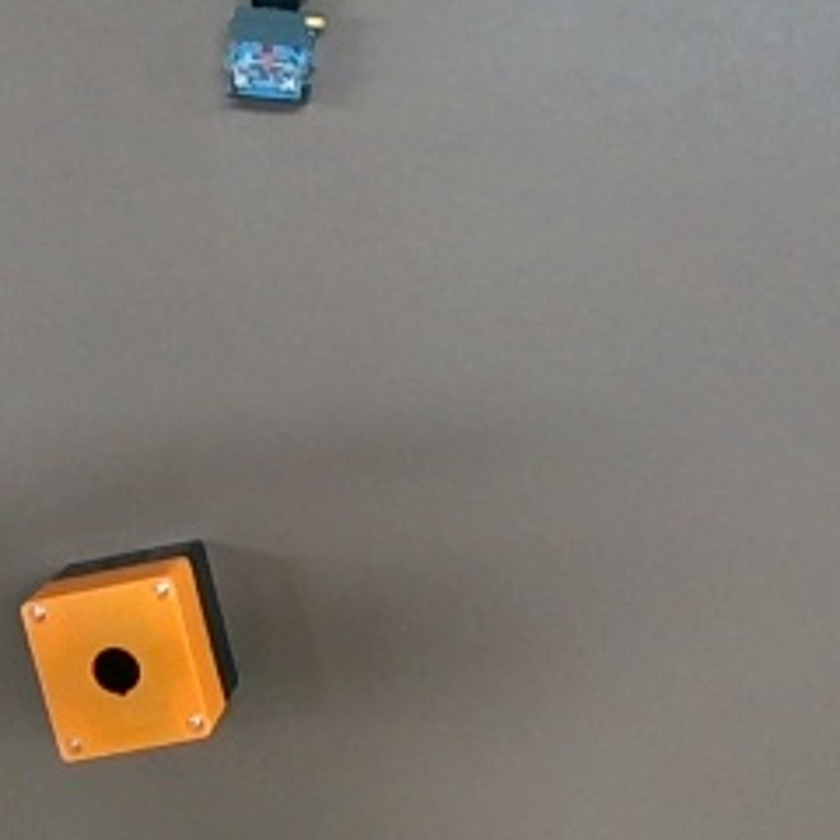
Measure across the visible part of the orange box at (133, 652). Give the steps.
Actual size ≈ 8.5 cm
Edges: (39, 676), (223, 631)
Size in the image = √((223 − 39)² + (676 − 631)²) = 189 px
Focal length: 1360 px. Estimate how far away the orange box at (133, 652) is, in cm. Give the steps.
Depth = focal length × actual size ÷ size in the image = 1360 × 8.5 ÷ 189 = 61.2 cm
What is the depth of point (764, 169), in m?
0.625
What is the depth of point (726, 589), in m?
0.661
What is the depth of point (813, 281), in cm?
63.3
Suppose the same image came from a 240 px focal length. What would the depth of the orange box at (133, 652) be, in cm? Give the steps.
Depth = focal length × actual size ÷ size in the image = 240 × 8.5 ÷ 189 = 10.8 cm
